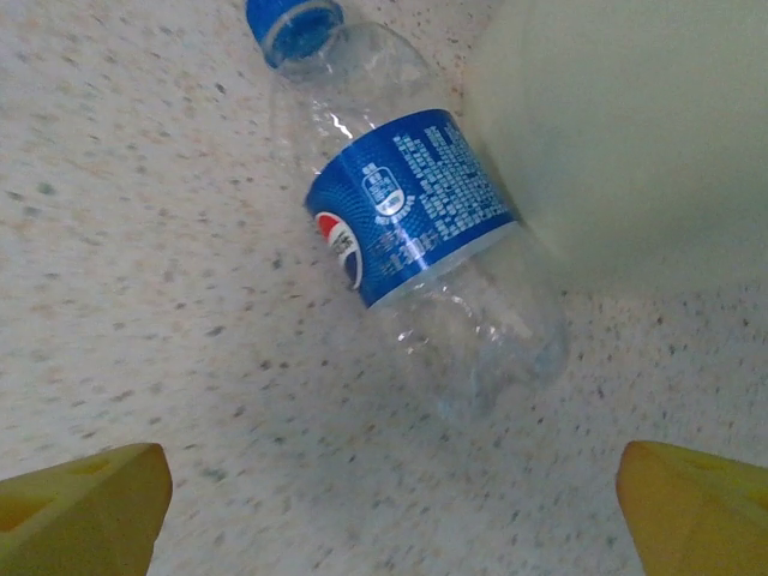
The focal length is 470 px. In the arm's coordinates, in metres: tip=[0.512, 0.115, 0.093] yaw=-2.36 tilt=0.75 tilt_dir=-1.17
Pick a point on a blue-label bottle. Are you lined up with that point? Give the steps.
Blue-label bottle: at (413, 207)
Spot straight below the gripper: (321, 438)
Offset right in the image ≈ 0.013 m
Offset up in the image ≈ 0.064 m
Image right, in the arm's axes = (cos(yaw), sin(yaw)) = (cos(-2.36), sin(-2.36)) = (-0.710, -0.704)
Image up, in the arm's axes = (-sin(yaw), cos(yaw)) = (0.704, -0.710)
Move = offset right × image right + offset up × image up = 0.013 × (-0.710, -0.704) + 0.064 × (0.704, -0.710) = (0.036, -0.055) m
New position = tip + move = (0.512, 0.115) + (0.036, -0.055) = (0.548, 0.060) m
Length of the move = √(0.036² + (-0.055)²) = 0.066 m
Lined up (within 0.02 m)? 0.066 ≥ 0.02, so no
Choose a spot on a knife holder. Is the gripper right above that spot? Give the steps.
Knife holder: at (624, 132)
Spot straight below the gripper: (321, 438)
Offset right in the image ≈ 0.053 m
Offset up in the image ≈ 0.074 m
Image right, in the arm's axes = (cos(yaw), sin(yaw)) = (cos(-2.36), sin(-2.36)) = (-0.710, -0.704)
Image up, in the arm's axes = (-sin(yaw), cos(yaw)) = (0.704, -0.710)
Move = offset right × image right + offset up × image up = 0.053 × (-0.710, -0.704) + 0.074 × (0.704, -0.710) = (0.014, -0.090) m
New position = tip + move = (0.512, 0.115) + (0.014, -0.090) = (0.526, 0.025) m
Length of the move = √(0.014² + (-0.090)²) = 0.091 m
Lined up (within 0.02 m)? 0.091 ≥ 0.02, so no
